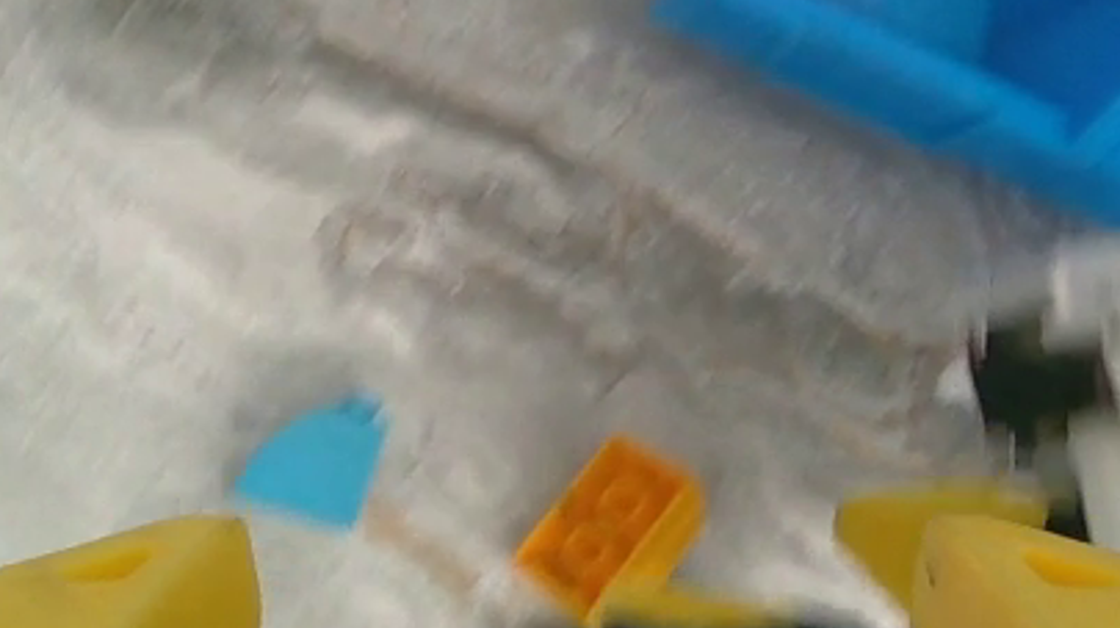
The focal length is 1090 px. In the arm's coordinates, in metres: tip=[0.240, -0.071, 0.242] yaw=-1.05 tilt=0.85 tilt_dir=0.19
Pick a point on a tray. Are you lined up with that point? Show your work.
Tray: pixel (891, 76)
Going straight down, the gripper lands at: (305, 560)
Gap right in the image ≈ 0.163 m
Gap up in the image ≈ 0.144 m
Image right, in the arm's axes = (cos(yaw), sin(yaw)) = (cos(-1.05), sin(-1.05)) = (0.498, -0.867)
Image up, in the arm's axes = (-sin(yaw), cos(yaw)) = (0.867, 0.498)
Move = gap right * image right + gap up * image up = 0.163 * (0.498, -0.867) + 0.144 * (0.867, 0.498) = (0.206, -0.070) m
Goal = tip + move = (0.240, -0.071) + (0.206, -0.070) = (0.446, -0.141) m
Length of the move = sqrt(0.206^2 + (-0.070)^2) = 0.218 m
Lined up (within 0.02 m)? 0.218 >= 0.02, so no
